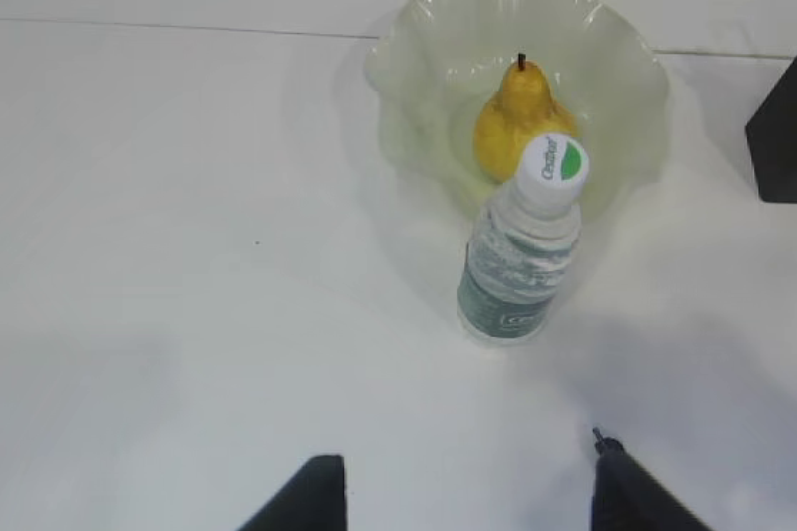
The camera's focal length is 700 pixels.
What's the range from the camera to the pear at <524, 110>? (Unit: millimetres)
Depth: 462 millimetres.

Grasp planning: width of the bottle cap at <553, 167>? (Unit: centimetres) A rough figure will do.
3 centimetres wide.

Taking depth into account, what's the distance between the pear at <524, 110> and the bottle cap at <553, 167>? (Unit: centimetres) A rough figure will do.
I'd say 16 centimetres.

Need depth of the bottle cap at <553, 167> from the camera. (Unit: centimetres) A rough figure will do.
The depth is 32 centimetres.

